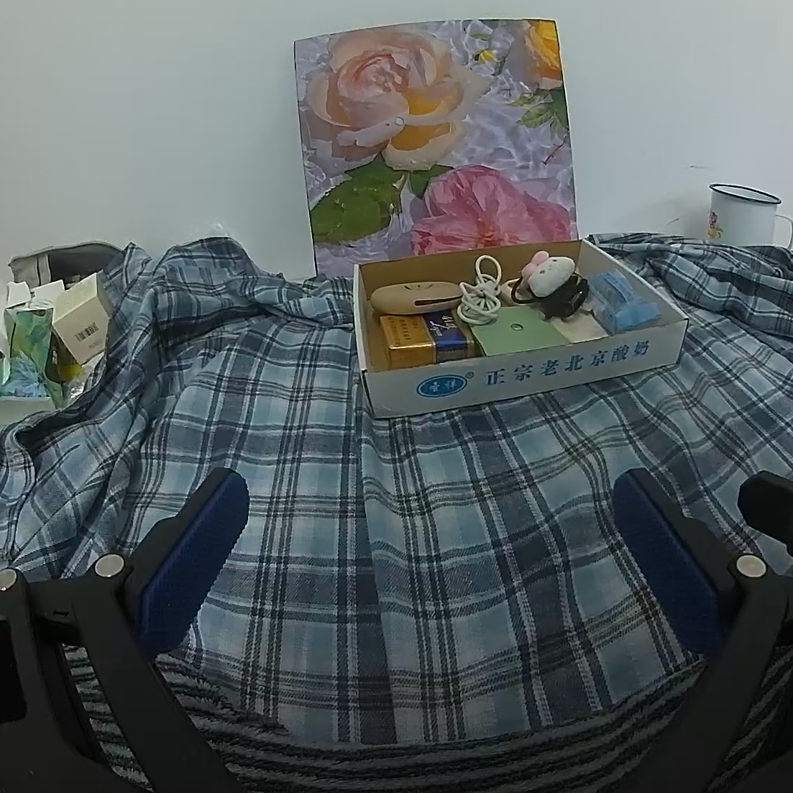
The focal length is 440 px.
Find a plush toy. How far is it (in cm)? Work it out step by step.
Location: (549, 282)
Endpoints: (523, 267), (583, 303)
Apparent span = sqrt((583 - 523)^2 + (303 - 267)^2) = 70 px
True span: about 5.8 cm
Depth = focal length * true span / apparent span = 440 * 5.8 / 70 = 36.5 cm
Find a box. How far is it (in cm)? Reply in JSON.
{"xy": [397, 392], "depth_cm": 27.4}
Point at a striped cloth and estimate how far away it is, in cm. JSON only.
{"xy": [438, 576], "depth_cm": 18.0}
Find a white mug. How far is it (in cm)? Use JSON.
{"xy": [745, 213], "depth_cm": 42.9}
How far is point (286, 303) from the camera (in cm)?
39.9
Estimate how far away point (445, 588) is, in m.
0.17
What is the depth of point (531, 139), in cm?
43.6
